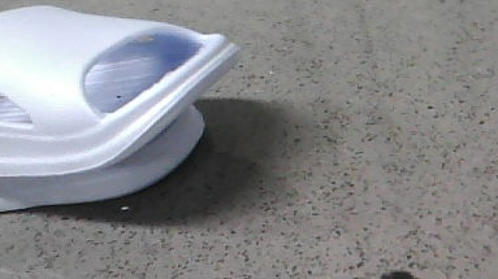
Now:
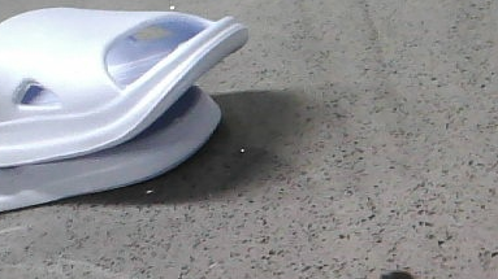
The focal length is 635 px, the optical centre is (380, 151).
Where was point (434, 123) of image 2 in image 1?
[429, 161]
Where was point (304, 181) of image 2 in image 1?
[290, 213]
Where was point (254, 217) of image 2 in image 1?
[235, 251]
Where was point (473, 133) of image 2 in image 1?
[470, 177]
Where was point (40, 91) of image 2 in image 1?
[12, 108]
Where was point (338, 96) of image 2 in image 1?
[329, 116]
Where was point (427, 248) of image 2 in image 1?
out of view
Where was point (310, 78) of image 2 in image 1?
[300, 90]
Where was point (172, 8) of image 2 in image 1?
out of view
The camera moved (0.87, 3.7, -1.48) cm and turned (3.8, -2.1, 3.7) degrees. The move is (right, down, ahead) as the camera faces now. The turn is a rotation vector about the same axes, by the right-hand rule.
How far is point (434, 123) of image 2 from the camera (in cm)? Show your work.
Match in image 1: (429, 161)
Lens distortion: small
Without the rotation = (429, 161) rotated by (-3.8, 2.1, -3.7) degrees = (455, 199)
Shift in y = 199 - 123 = 76 px
Pixels from centre = 199 - 151 = 48 px
Depth = (focal length * move down - pixels from centre * move ahead) / shift = (635 * 3.7 - 48 * (-1.48)) / 76 = (2349.5 - (-71.04)) / 76 = 2420.54 / 76 = 31.8 cm
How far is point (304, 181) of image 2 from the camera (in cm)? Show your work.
Match in image 1: (290, 213)
Lens distortion: small
Without the rotation = (290, 213) rotated by (-3.8, 2.1, -3.7) degrees = (318, 260)
Shift in y = 260 - 181 = 79 px
Pixels from centre = 260 - 151 = 109 px
Depth = (focal length * move down - pixels from centre * move ahead) / shift = (635 * 3.7 - 109 * (-1.48)) / 79 = (2349.5 - (-161.32)) / 79 = 2510.82 / 79 = 31.8 cm
